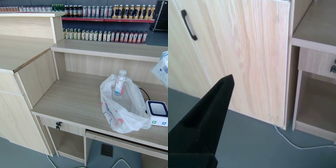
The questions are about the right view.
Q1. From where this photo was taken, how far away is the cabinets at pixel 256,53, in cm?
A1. 60.5 cm.

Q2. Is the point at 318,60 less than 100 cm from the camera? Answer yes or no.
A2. yes

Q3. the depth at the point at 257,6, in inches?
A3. It's 18.8 in away.

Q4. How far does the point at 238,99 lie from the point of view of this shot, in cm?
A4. Close to 90.4 cm.

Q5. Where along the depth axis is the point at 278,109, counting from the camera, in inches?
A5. Depth: 31.7 in.

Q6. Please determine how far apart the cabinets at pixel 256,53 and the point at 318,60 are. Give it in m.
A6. The distance is about 0.225 m.

